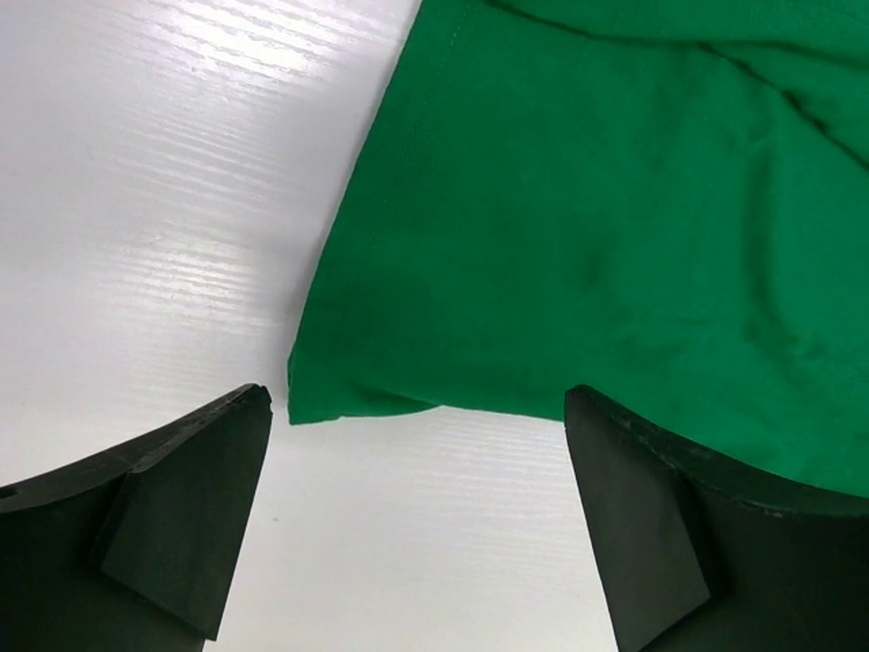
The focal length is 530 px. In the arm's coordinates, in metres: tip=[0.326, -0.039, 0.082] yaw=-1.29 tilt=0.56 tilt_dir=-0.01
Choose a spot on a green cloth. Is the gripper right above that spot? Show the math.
Green cloth: pixel (607, 196)
Where the gripper would land: (393, 315)
Gap right in the picture ≈ 0.085 m
Gap up in the picture ≈ 0.045 m
Picture right, in the arm's axes = (cos(yaw), sin(yaw)) = (cos(-1.29), sin(-1.29)) = (0.277, -0.961)
Picture up, in the arm's axes = (-sin(yaw), cos(yaw)) = (0.961, 0.277)
Move = gap right × picture right + gap up × picture up = 0.085 × (0.277, -0.961) + 0.045 × (0.961, 0.277) = (0.067, -0.069) m
Goal = tip + move = (0.326, -0.039) + (0.067, -0.069) = (0.393, -0.108) m
Distance to move = √(0.067² + (-0.069)²) = 0.096 m
Lined up (within 0.02 m)? 0.096 ≥ 0.02, so no
